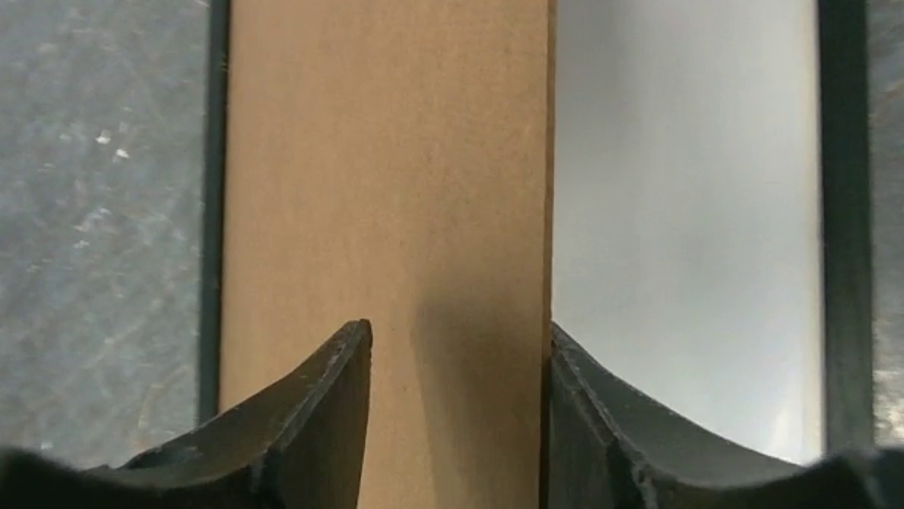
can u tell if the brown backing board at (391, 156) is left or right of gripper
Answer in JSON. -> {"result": "left"}
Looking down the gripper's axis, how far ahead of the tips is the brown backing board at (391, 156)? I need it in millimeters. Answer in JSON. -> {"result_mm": 68}
